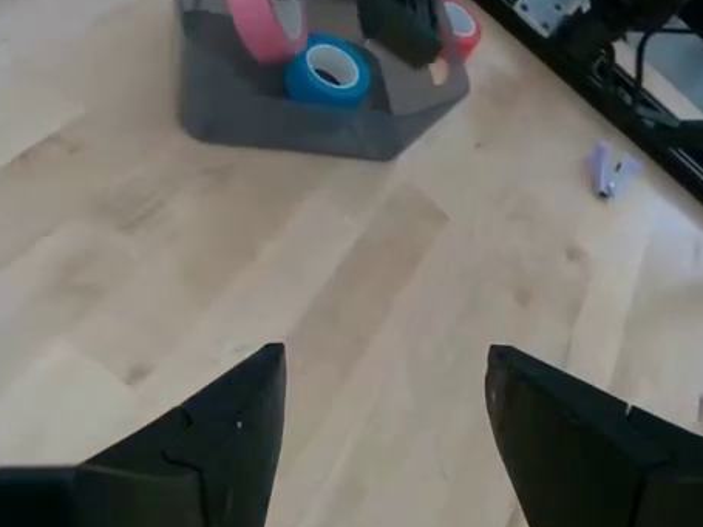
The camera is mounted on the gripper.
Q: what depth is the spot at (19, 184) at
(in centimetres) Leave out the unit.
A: 28
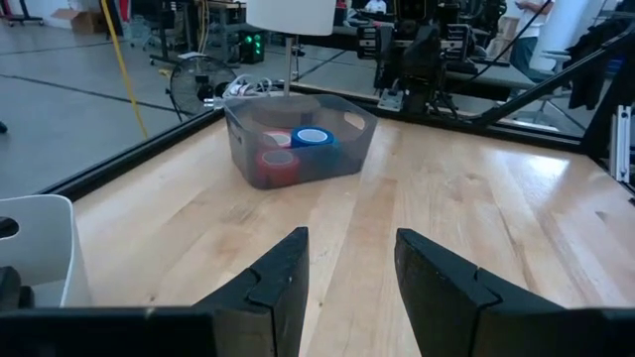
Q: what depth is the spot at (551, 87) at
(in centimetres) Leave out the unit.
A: 62
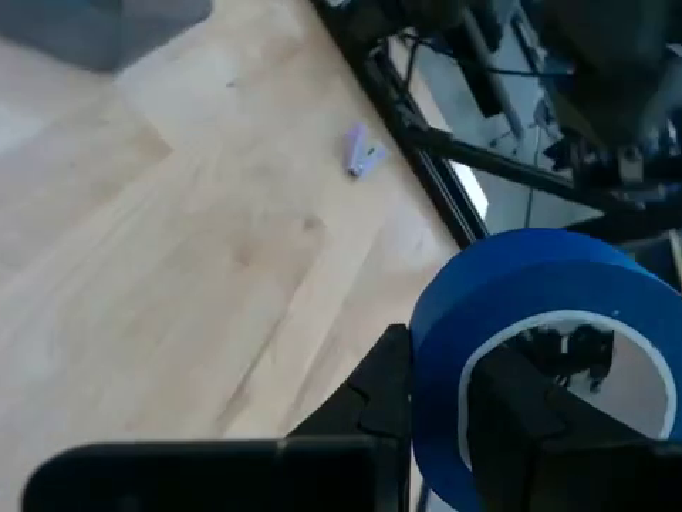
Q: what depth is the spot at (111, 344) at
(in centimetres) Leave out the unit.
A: 27
